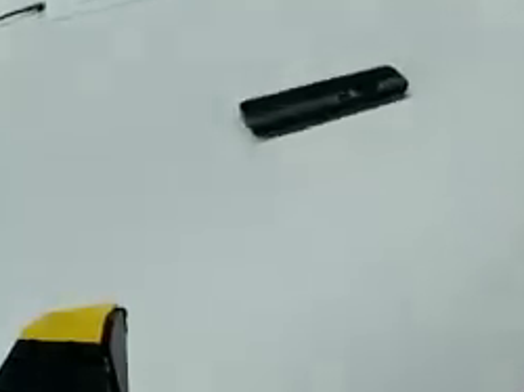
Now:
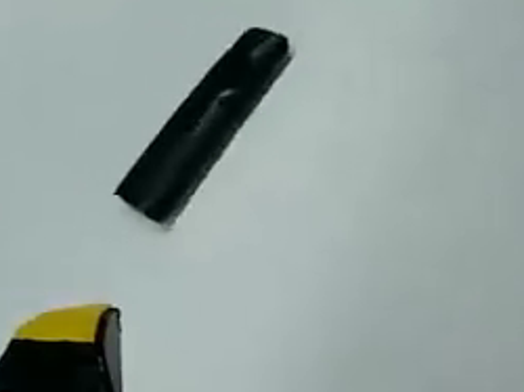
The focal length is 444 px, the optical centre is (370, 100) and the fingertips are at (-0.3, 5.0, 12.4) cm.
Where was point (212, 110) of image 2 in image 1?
[333, 97]
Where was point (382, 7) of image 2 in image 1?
[488, 99]
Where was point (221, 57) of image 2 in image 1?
[358, 72]
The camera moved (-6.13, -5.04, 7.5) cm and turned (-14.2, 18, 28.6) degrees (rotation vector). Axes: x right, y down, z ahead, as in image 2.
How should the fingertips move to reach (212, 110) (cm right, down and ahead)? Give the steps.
Match in image 1: (333, 97)
Lens distortion: small
With the camera's turn undone = (333, 97) rotated by (14.2, -18, -28.6) degrees = (161, 41)
Shift in y = 41 - 110 = -69 px
Pixels from centre = 41 - 100 = -59 px
Depth = (focal length * move down - pixels from centre * move ahead) / shift = (444 * (-5.04) - (-59) * 7.5) / (-69) = (-2237.76 - (-442.5)) / (-69) = -1795.26 / (-69) = 26.0 cm
Right of the camera ≈ -9.7 cm
Down from the camera ≈ 0.6 cm
From the fingertips = (right, down, depth) - fingertips = (-9.7, 0.6, 26.0) - (-0.3, 5.0, 12.4) = (-9.4, -4.4, 13.6) cm
Would the fingertips close on that exact spot? no
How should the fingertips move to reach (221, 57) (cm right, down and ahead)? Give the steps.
Match in image 1: (358, 72)
Lens distortion: small
With the camera's turn undone = (358, 72) rotated by (14.2, -18, -28.6) degrees = (171, 3)
Shift in y = 3 - 57 = -54 px
Pixels from centre = 3 - 100 = -97 px
Depth = (focal length * move down - pixels from centre * move ahead) / shift = (444 * (-5.04) - (-97) * 7.5) / (-54) = (-2237.76 - (-727.5)) / (-54) = -1510.26 / (-54) = 28.0 cm
Right of the camera ≈ -9.9 cm
Down from the camera ≈ -2.8 cm
From the fingertips = (right, down, depth) - fingertips = (-9.9, -2.8, 28.0) - (-0.3, 5.0, 12.4) = (-9.6, -7.8, 15.6) cm
Would the fingertips close on that exact spot? no
